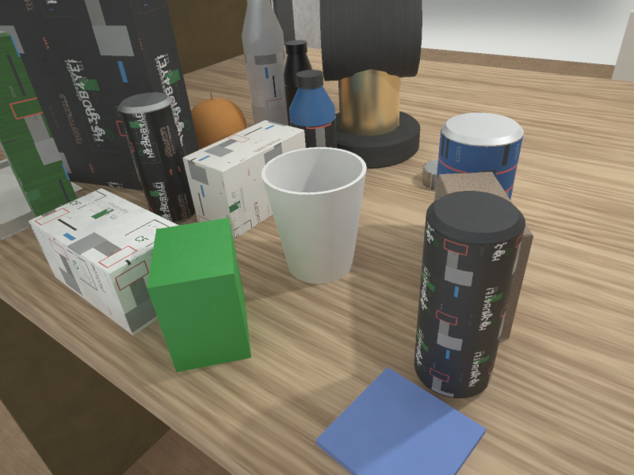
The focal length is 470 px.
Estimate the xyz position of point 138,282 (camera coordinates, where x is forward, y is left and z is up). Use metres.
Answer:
(0.372, 0.141, -0.035)

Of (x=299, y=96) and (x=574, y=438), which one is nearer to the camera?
(x=574, y=438)

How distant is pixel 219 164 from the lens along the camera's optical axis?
0.463 metres

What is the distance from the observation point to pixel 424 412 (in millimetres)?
305

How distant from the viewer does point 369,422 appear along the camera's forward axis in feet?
0.990

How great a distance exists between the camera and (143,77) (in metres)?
0.502

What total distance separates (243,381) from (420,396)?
0.409ft

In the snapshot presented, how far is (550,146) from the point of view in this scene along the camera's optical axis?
631 mm

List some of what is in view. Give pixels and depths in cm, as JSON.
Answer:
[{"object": "can", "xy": [465, 290], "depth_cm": 26.2}, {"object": "box", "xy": [29, 137], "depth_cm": 45.6}, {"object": "block", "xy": [199, 294], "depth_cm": 31.6}]

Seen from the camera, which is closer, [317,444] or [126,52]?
[317,444]

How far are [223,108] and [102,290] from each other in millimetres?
337

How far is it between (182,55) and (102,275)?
0.809m

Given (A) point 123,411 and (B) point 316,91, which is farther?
(A) point 123,411

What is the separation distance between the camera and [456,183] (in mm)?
367

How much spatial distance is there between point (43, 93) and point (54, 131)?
0.049 m

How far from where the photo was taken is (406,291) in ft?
1.345

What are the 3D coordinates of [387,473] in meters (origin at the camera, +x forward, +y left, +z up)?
(0.274, -0.041, -0.137)

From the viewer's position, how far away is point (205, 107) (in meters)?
0.631
